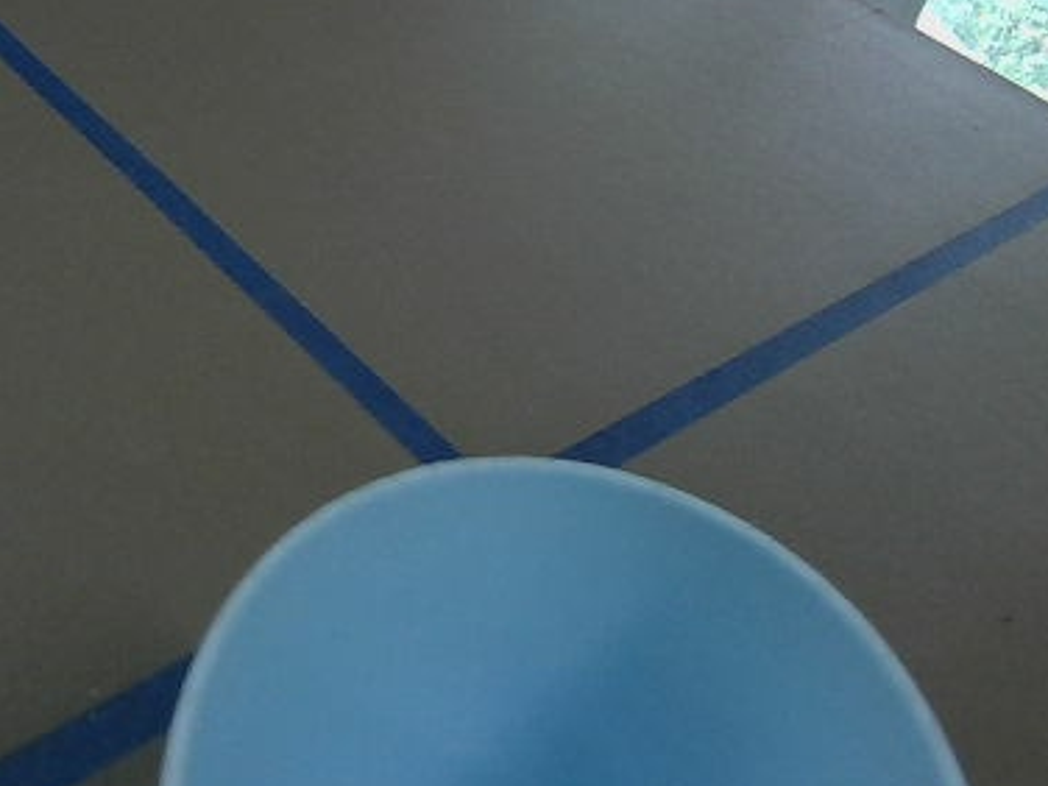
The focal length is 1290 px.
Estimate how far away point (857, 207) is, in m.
0.43
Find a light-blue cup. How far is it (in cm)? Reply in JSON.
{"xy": [519, 706], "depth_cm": 17.3}
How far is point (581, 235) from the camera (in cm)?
36.8
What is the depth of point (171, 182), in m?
0.34
